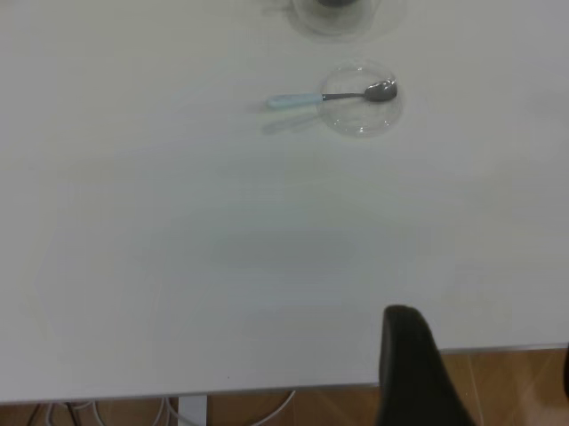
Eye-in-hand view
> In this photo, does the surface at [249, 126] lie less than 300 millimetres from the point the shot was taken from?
Nope.
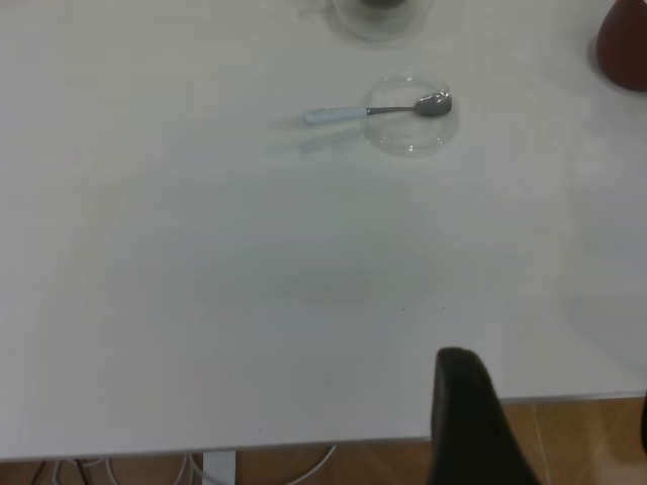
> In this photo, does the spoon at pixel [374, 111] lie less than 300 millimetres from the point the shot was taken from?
Nope.
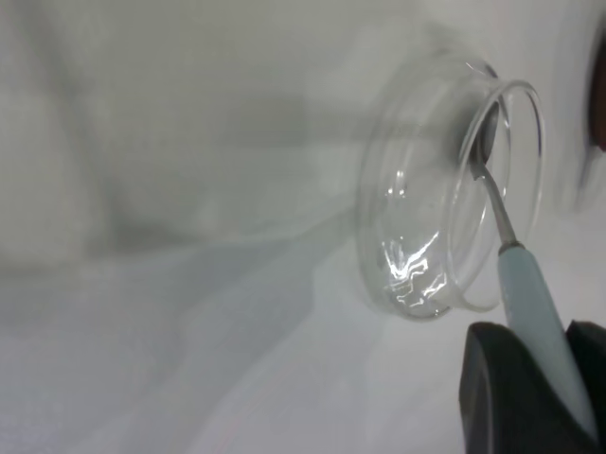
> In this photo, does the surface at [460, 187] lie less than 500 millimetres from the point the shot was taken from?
Yep.
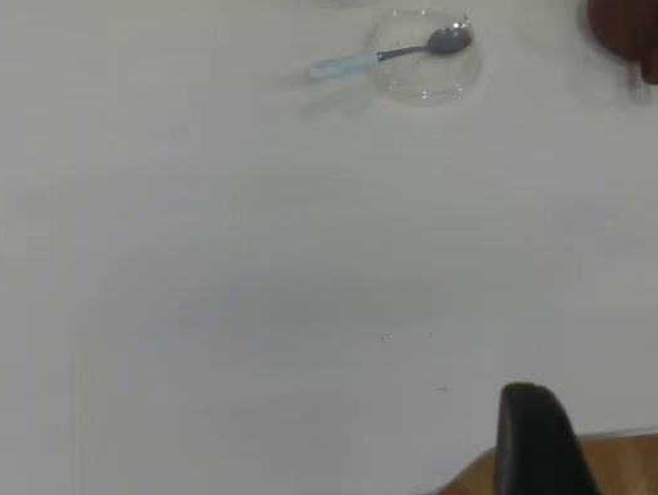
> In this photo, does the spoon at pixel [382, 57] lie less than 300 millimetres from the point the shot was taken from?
Nope.
